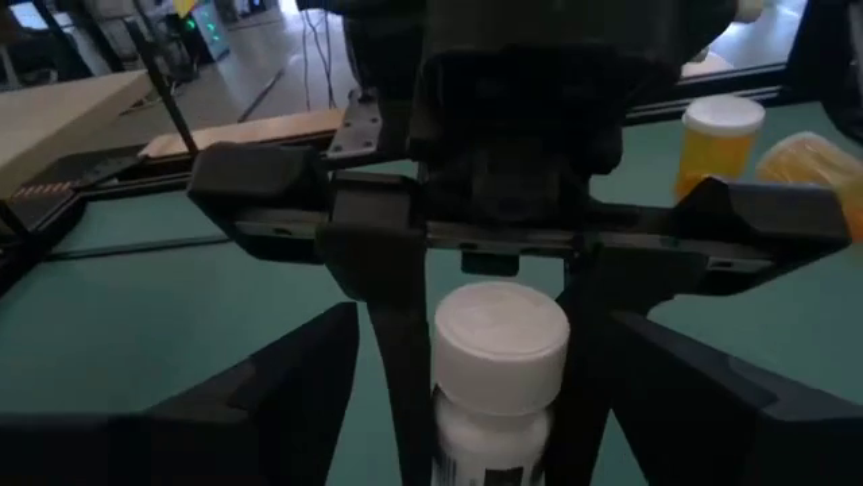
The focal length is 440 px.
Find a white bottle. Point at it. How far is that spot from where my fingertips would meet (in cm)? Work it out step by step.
Where the fingertips would meet: at (476, 323), depth: about 11.0 cm
White bottle: at (502, 326), depth: about 9.8 cm
Ahead = object depth - fingertip depth = 9.8 - 11.0 = -1.2 cm
Right of the fingertips: about 0.5 cm
Down from the fingertips: about -0.1 cm
Total distance = sqrt(ahead^2 + right^2 + down^2) = sqrt((-1.2)^2 + 0.5^2 + (-0.1)^2) = 1.3 cm
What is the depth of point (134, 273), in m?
0.37
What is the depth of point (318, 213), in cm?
12.6
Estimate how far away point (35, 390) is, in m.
0.29
